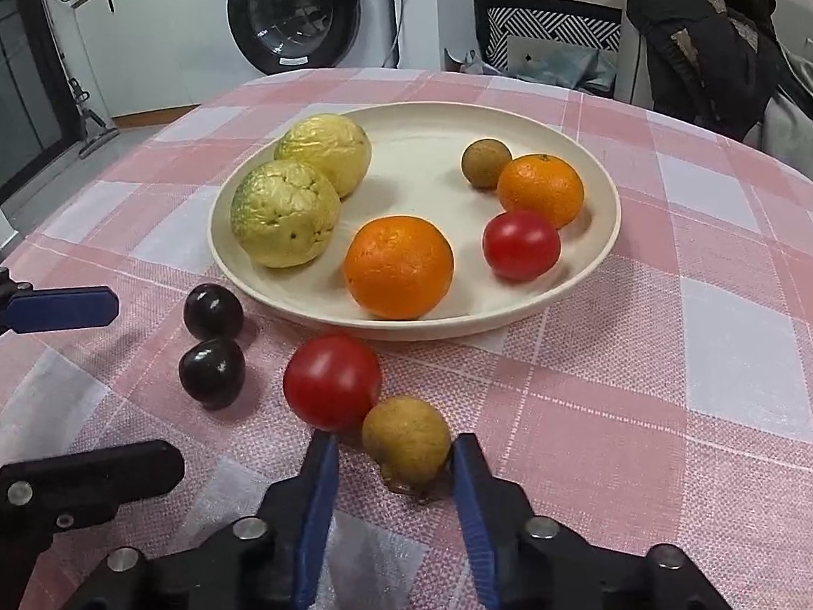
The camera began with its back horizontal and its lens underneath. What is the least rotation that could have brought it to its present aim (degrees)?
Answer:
~44°
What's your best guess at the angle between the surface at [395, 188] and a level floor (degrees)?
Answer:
~2°
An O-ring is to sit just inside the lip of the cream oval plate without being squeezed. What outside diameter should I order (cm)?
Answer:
~19 centimeters
